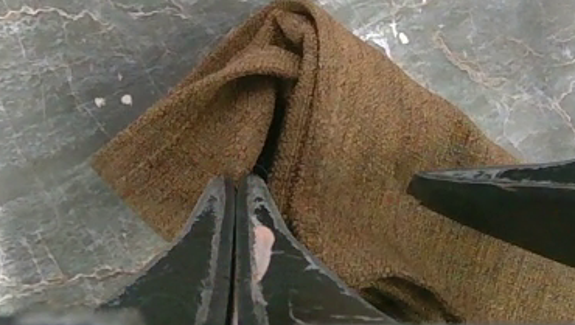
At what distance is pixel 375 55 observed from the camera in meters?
0.179

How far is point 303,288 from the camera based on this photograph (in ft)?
0.289

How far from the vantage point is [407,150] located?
183mm

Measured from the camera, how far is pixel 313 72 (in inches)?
6.45

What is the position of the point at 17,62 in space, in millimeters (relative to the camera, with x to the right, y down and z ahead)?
(-70, -26, 168)

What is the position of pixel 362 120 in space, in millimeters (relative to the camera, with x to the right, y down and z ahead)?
(19, -11, 172)

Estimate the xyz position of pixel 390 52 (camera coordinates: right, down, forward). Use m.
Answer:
(0.032, -0.035, 0.211)

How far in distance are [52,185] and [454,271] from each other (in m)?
0.112

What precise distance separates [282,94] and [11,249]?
78 mm

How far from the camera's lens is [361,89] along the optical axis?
0.172 m

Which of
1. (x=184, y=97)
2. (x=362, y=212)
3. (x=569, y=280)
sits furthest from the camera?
(x=569, y=280)

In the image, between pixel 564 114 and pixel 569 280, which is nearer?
pixel 569 280

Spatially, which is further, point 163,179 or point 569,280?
point 569,280

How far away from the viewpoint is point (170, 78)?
0.603 ft

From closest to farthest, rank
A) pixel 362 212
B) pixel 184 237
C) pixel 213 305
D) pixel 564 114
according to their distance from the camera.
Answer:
pixel 213 305, pixel 184 237, pixel 362 212, pixel 564 114

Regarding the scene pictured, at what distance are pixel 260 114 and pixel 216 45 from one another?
40 mm

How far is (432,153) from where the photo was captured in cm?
18.8

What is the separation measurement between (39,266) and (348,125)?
0.283 ft

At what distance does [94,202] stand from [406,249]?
8.4 centimetres

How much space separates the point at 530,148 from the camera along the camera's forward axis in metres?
0.231

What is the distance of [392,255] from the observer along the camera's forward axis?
0.180 meters

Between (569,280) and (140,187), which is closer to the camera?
(140,187)

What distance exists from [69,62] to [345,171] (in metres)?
0.078
